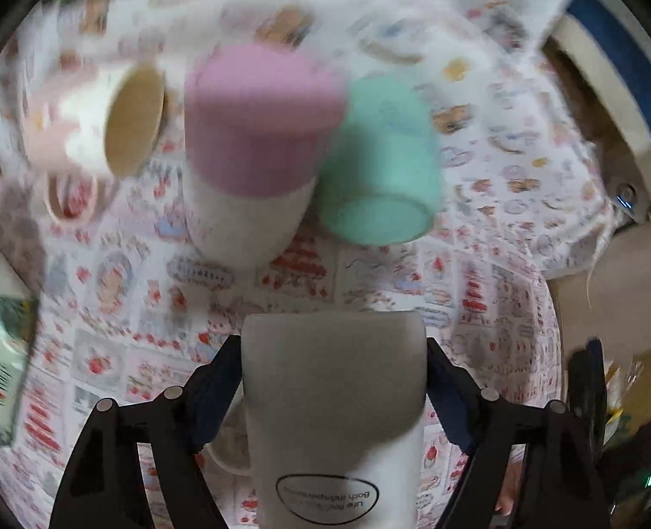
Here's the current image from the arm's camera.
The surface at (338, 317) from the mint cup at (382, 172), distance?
Approx. 7.8 cm.
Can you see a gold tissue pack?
Nope.
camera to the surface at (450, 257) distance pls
Approx. 23.4 cm.
